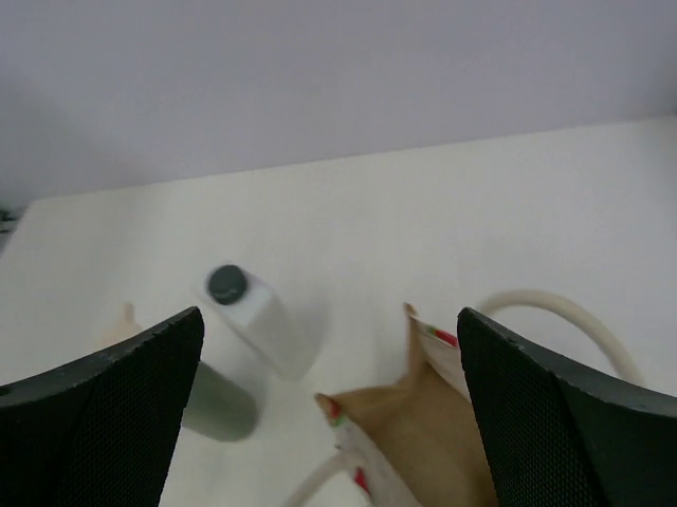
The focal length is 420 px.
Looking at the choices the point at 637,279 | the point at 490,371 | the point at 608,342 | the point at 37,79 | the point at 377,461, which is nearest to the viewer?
the point at 490,371

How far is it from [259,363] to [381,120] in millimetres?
396

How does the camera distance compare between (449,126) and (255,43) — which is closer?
(255,43)

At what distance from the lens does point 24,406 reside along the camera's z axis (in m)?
0.065

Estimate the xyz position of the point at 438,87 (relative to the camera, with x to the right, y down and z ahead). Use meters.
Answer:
(0.141, -0.239, 0.579)

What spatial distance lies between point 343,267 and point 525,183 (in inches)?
10.93

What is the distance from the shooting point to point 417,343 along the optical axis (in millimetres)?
380

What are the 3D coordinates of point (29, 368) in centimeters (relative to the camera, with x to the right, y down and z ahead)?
(-42.3, 15.2, 56.0)

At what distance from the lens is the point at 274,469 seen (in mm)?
432

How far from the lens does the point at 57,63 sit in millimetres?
551

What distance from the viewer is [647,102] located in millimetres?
600

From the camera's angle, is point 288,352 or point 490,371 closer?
point 490,371

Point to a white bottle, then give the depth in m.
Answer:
(259, 317), 0.382 m

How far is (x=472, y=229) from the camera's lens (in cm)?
54.5

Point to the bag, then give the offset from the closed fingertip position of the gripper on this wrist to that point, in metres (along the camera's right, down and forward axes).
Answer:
(444, 427), offset (0.111, 0.151, 0.265)

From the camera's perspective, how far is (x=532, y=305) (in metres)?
0.473

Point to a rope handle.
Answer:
(561,311)

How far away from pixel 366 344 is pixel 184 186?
42.9cm

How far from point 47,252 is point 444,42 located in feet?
2.268

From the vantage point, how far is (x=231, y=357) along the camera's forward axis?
51.1 centimetres
